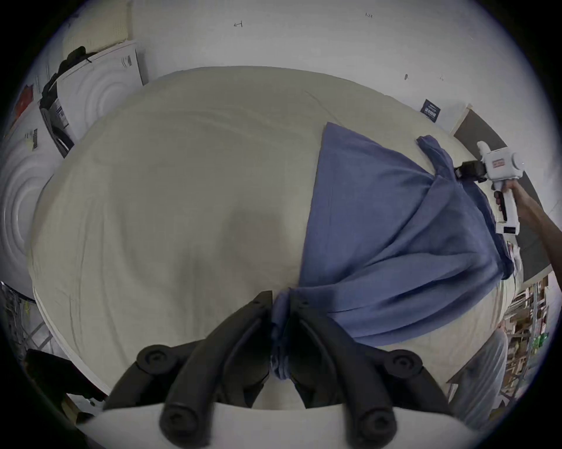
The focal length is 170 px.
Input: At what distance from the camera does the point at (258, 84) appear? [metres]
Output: Roughly 0.349 metres.
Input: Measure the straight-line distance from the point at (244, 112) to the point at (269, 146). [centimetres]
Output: Roughly 11.3 centimetres.
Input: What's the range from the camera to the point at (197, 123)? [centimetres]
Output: Roughly 22.1 centimetres.
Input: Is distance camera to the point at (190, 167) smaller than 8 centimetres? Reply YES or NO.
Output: NO.
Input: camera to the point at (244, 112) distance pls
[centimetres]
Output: Roughly 24.5 centimetres.
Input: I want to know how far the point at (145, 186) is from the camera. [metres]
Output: Roughly 0.155 metres.
